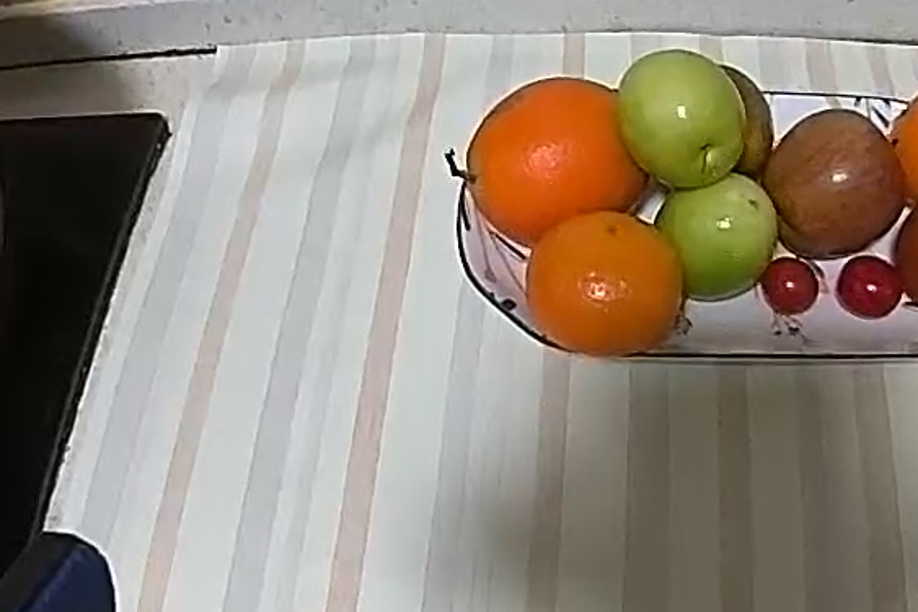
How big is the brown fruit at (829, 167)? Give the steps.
Real size ≈ 6.6 cm
Edge pixels: (813, 115), (856, 250)
Size in the image = √((856 − 813)² + (250 − 115)²) = 142 px
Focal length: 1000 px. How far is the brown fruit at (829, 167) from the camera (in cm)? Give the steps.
Depth = focal length × real size / size in the image = 1000 × 6.6 / 142 = 46.5 cm
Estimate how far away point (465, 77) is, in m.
0.579
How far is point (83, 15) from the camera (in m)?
0.594
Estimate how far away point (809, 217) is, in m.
0.448
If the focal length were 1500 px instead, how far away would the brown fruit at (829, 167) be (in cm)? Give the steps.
Depth = focal length × real size / size in the image = 1500 × 6.6 / 142 = 69.7 cm
